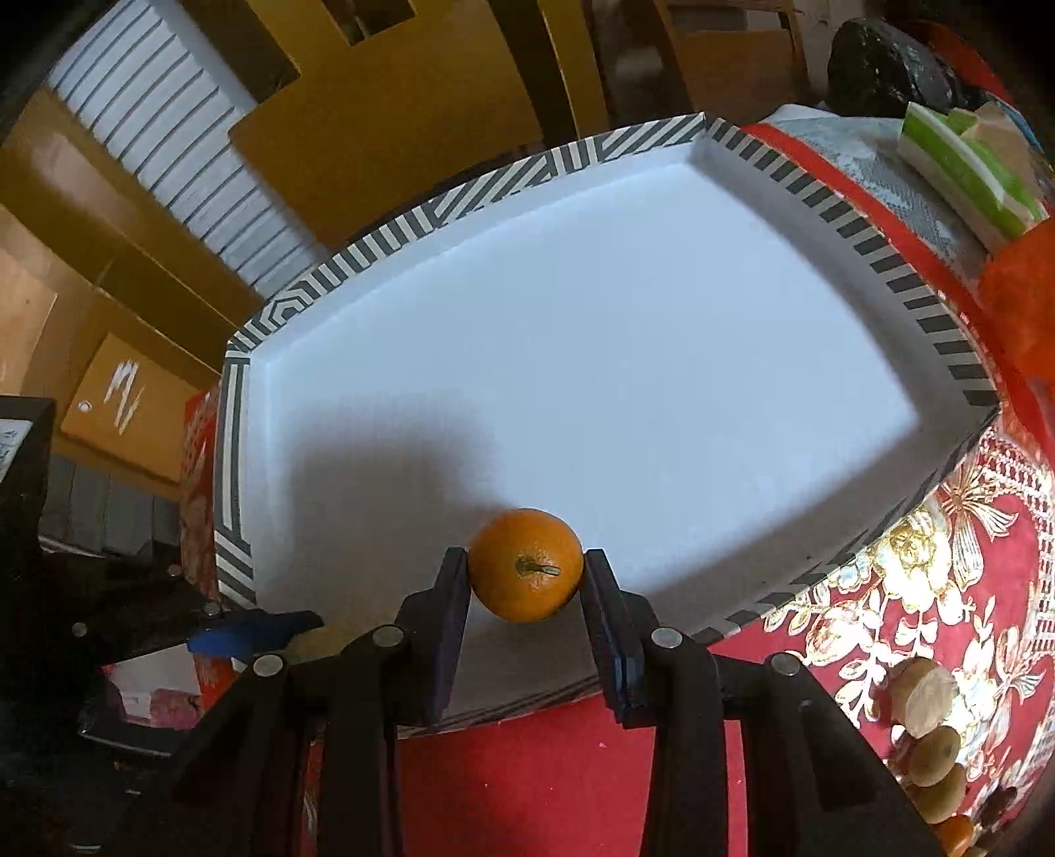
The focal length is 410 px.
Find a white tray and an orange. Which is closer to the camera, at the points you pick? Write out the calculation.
White tray: pixel (672, 349), depth ≈ 15.1 cm
Orange: pixel (525, 560), depth ≈ 10.3 cm
Depths: 10.3 < 15.1
Closer: orange
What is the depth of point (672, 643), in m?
0.07
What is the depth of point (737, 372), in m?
0.14
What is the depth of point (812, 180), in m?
0.12
